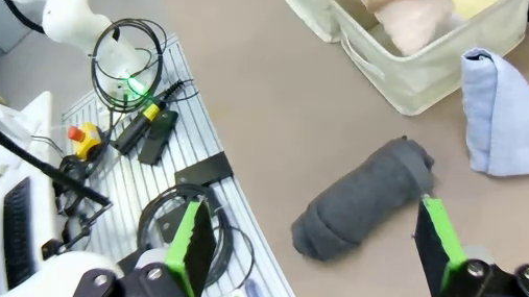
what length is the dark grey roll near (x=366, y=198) I make the dark grey roll near (x=366, y=198) about 0.215 m.
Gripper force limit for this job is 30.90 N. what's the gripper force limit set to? The gripper force limit is 30.90 N.
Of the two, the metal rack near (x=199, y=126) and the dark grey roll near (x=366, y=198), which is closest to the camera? It's the dark grey roll.
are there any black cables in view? Yes, there are coiled black cables on the left side.
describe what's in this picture A gripper with green-edged fingers is over a brown surface with a rolled dark grey cloth, a folded light blue cloth and a cream fabric bin, next to a ribbed metal surface holding cables and black devices.
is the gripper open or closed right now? The gripper is open.
